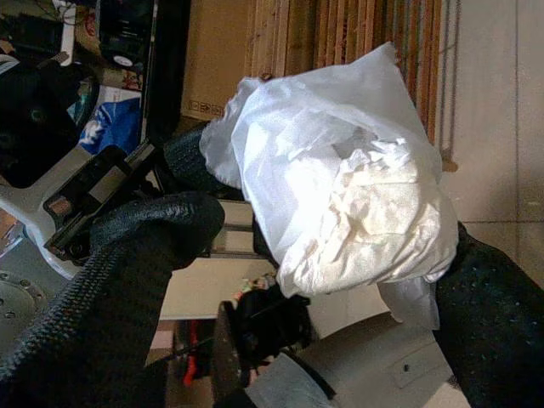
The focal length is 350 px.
Prompt: What's the camera depth reading for the surface at <342, 72> in millimetres? Roughly is fine. Write numbers in words.
Response: eighty-four millimetres

Prompt: Identify the one closer to the camera: the surface at <420, 97> or the surface at <536, 135>.
Response: the surface at <536, 135>

Prompt: The surface at <384, 388> closer than the surface at <400, 248>? (yes/no)
Response: no

Prompt: What's the depth of the surface at <437, 191> in this frame in millimetres? Roughly is fine. Write numbers in words.
Response: sixty-eight millimetres

Prompt: Quick one: depth of the surface at <470, 366> in millimetres? Roughly is fine. Write numbers in words.
Response: sixty-nine millimetres

Prompt: dist the surface at <536, 135> to the surface at <470, 366> in millimetres? Roughly is fine. Write numbers in words.
Response: seven hundred thirty-one millimetres

